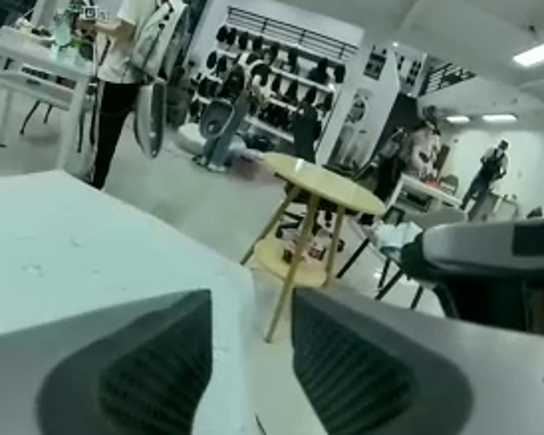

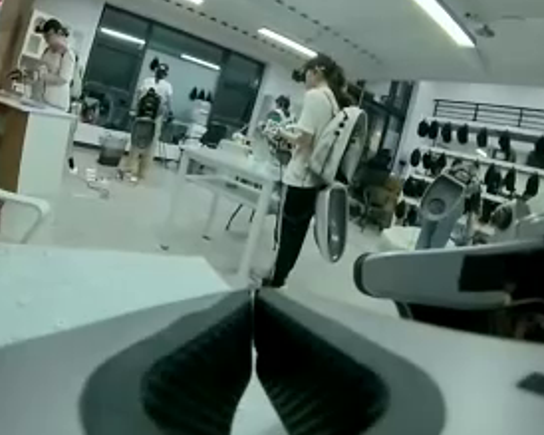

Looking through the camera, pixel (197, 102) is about 4.26 metres away.
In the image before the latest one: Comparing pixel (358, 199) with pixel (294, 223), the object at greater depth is pixel (294, 223).
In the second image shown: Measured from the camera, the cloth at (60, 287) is 0.46 metres away.
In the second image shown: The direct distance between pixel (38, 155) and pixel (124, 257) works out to 2.18 metres.
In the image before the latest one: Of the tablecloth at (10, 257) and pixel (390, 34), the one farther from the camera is pixel (390, 34).
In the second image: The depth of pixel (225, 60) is 4.18 metres.
